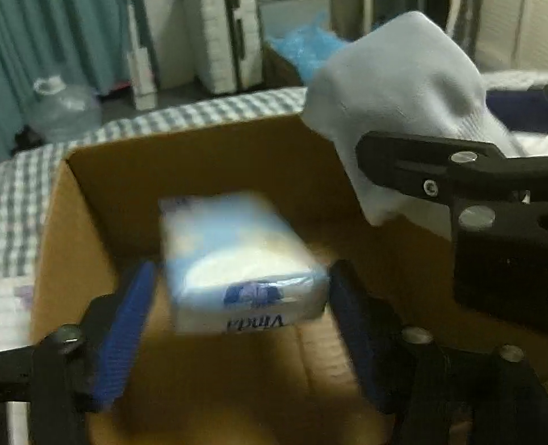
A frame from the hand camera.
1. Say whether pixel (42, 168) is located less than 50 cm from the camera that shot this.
Yes.
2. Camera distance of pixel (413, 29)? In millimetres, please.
116 mm.
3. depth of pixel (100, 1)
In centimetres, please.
145 cm.
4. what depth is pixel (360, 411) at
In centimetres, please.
19 cm.
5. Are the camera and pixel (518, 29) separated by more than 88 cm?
Yes.
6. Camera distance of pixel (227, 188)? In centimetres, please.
21 cm.
